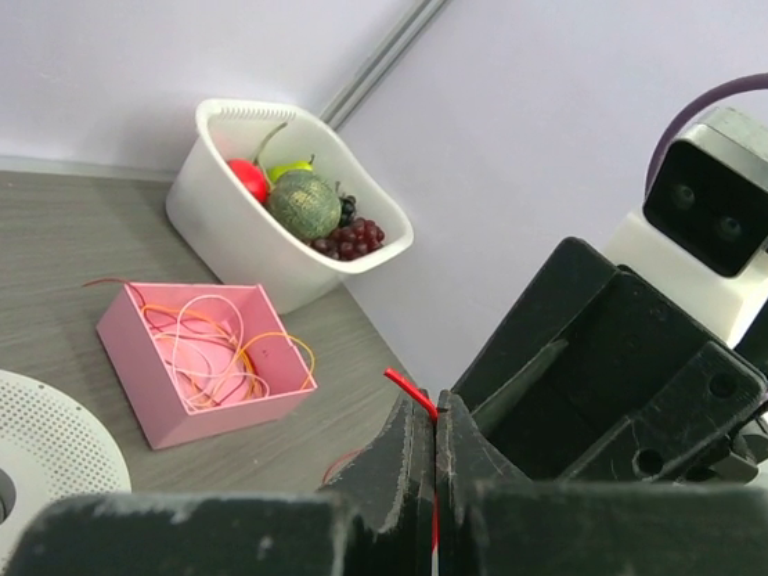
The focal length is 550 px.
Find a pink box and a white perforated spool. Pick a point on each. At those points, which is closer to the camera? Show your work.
Pink box: pixel (170, 423), depth ≈ 49.3 cm
White perforated spool: pixel (60, 442), depth ≈ 39.5 cm
Depths: 39.5 < 49.3
Closer: white perforated spool
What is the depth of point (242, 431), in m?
0.61
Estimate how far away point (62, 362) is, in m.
0.50
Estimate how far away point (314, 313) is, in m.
0.84
